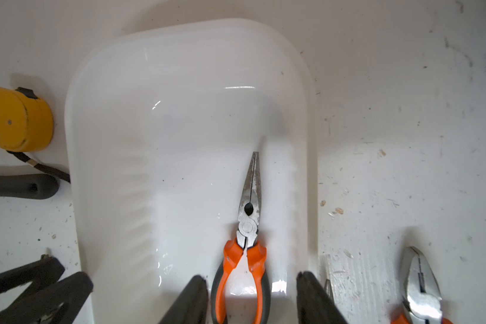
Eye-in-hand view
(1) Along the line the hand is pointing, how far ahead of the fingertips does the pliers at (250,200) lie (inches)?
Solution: 3.4 in or so.
